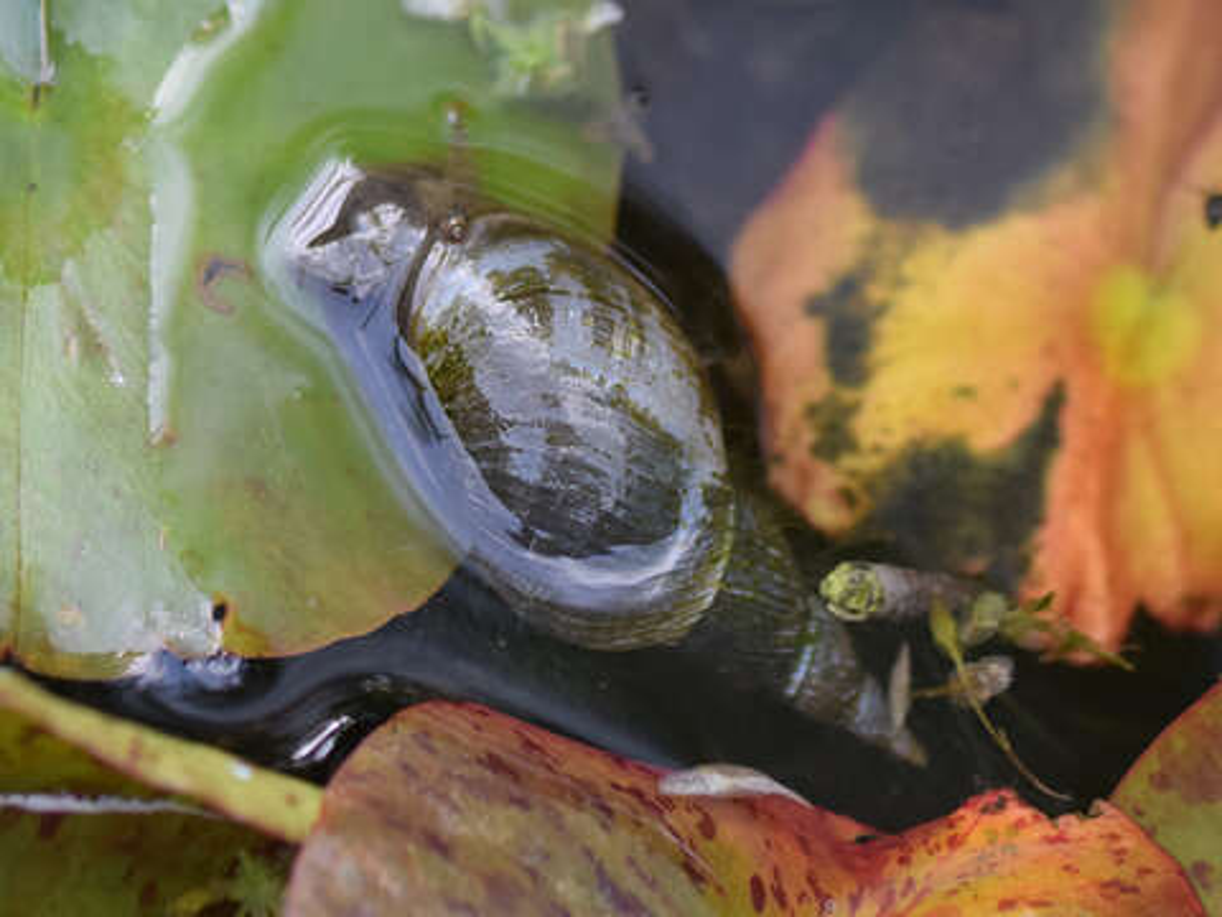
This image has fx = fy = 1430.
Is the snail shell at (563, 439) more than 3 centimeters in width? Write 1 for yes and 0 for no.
0
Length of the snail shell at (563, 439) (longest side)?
5.0 centimeters
